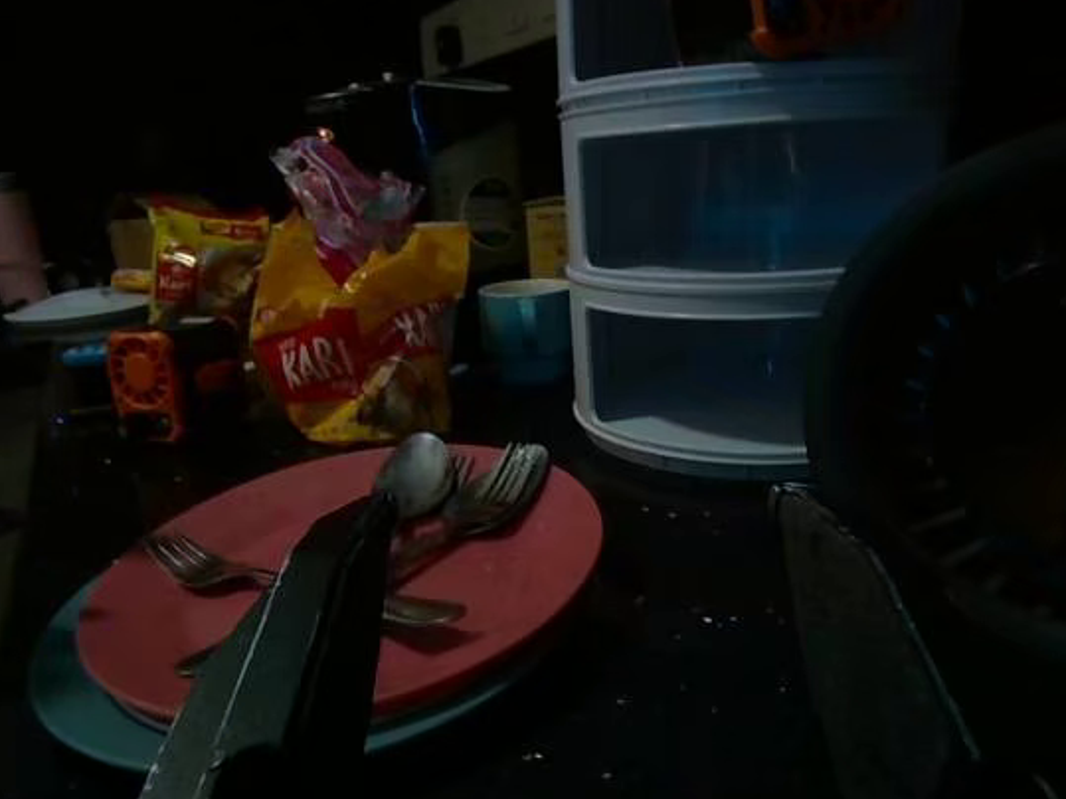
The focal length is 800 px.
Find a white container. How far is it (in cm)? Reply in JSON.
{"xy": [647, 410], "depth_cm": 52.6}
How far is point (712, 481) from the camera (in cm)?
46.3
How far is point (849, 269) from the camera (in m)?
0.245
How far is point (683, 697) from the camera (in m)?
0.275
